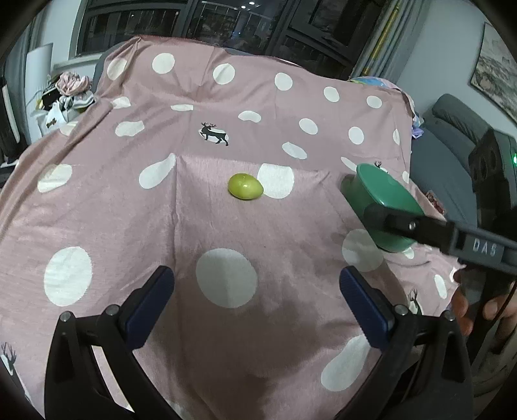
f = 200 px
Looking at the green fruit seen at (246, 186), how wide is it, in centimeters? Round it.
roughly 5 cm
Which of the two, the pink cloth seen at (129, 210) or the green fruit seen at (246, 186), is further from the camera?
The green fruit is deeper.
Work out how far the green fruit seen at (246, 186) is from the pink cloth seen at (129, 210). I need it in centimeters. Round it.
About 16 cm apart.
